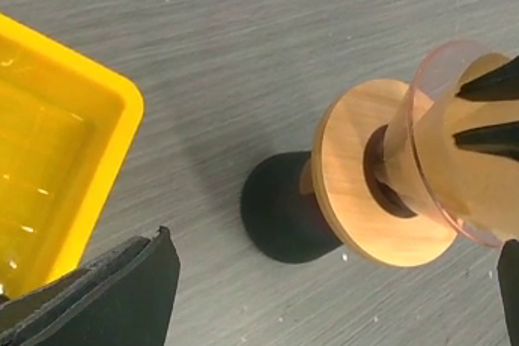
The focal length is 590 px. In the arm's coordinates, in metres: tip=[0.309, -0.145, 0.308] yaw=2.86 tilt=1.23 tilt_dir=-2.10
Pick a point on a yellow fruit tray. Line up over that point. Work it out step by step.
Yellow fruit tray: at (44, 139)
Going straight down, the gripper lands at: (83, 304)
Error right in the image ≈ -0.037 m
Error up in the image ≈ 0.105 m
Image right, in the arm's axes = (cos(yaw), sin(yaw)) = (cos(2.86), sin(2.86)) = (-0.961, 0.278)
Image up, in the arm's axes = (-sin(yaw), cos(yaw)) = (-0.278, -0.961)
Move = error right × image right + error up × image up = -0.037 × (-0.961, 0.278) + 0.105 × (-0.278, -0.961) = (0.006, -0.111) m
Target = tip + move = (0.309, -0.145) + (0.006, -0.111) = (0.315, -0.256) m
Length of the move = √(0.006² + (-0.111)²) = 0.111 m
Already lined up (within 0.02 m)? 0.111 ≥ 0.02, so no
